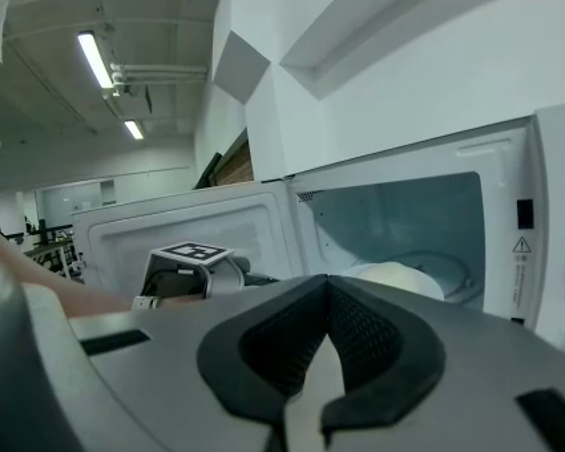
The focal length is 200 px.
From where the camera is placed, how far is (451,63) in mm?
246

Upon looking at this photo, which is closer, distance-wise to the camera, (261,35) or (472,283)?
(472,283)

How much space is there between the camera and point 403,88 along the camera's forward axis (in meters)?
0.378

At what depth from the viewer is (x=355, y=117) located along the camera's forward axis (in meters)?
0.559

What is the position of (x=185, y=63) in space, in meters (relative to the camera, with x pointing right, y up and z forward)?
(-1.604, 2.275, 2.344)

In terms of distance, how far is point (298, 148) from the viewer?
0.679m

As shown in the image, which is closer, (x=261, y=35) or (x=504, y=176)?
(x=504, y=176)

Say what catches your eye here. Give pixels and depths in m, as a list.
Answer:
- plate (402, 277): 0.212 m

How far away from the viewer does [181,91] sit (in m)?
3.197

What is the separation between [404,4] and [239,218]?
0.682m

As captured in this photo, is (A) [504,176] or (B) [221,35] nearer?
(A) [504,176]

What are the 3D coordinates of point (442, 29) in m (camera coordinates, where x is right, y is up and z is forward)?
(0.351, 0.445, 0.222)

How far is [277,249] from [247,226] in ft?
0.206

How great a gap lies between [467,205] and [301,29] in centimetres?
69.3

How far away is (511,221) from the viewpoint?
87 millimetres

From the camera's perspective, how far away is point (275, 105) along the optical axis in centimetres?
64.3

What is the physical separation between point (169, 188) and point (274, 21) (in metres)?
6.029

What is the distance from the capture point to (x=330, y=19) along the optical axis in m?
0.379
